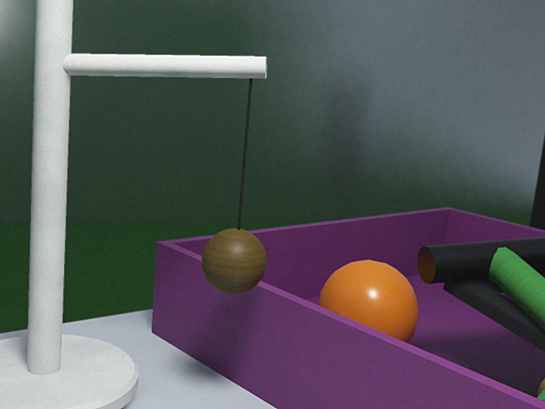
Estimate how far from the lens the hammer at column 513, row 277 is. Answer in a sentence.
It's about 46.5 cm away.
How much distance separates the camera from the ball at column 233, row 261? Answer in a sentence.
The ball at column 233, row 261 sits about 40.6 cm away.
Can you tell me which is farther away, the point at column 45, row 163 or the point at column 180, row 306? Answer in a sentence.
The point at column 180, row 306 is further.
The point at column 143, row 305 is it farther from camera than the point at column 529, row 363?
Yes
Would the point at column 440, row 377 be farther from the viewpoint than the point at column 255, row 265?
No
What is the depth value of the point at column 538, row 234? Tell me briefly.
Around 72.2 cm.
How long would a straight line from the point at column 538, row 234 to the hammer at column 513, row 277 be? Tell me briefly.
28.2 cm
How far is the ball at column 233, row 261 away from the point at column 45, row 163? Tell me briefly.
approx 12.6 cm
